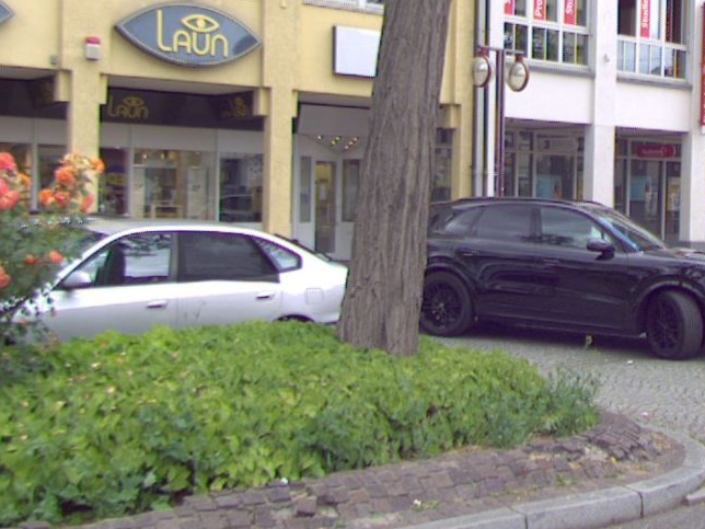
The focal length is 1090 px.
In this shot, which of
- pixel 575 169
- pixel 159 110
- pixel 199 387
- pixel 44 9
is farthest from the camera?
pixel 575 169

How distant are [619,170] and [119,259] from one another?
18.9 m

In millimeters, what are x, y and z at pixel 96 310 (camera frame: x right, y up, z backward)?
(-1977, -342, -9221)

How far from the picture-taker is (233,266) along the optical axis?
9.89m

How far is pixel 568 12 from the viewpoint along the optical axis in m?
22.3

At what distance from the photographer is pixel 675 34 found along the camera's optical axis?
2494 centimetres

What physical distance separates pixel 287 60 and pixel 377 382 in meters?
13.4

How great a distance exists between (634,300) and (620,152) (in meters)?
15.2

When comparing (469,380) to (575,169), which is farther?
(575,169)

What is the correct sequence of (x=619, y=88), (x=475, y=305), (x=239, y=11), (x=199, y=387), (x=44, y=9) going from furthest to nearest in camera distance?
(x=619, y=88), (x=239, y=11), (x=44, y=9), (x=475, y=305), (x=199, y=387)

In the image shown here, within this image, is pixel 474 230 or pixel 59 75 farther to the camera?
pixel 59 75

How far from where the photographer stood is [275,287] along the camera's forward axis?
393 inches

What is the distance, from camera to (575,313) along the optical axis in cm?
1239

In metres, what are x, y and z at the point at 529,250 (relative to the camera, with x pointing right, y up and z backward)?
(2.09, 0.15, -12.65)

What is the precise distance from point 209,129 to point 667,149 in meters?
11.1

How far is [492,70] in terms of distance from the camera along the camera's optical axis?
833 inches

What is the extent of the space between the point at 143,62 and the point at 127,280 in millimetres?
7853

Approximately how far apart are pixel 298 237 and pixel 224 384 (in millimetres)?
4922

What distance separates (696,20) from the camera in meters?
24.1

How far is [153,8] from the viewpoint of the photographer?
17.6m

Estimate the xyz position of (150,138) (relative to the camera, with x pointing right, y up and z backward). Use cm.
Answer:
(-353, 221, -2055)

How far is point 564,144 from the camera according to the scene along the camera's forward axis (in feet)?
78.6

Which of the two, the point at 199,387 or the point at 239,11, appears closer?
the point at 199,387
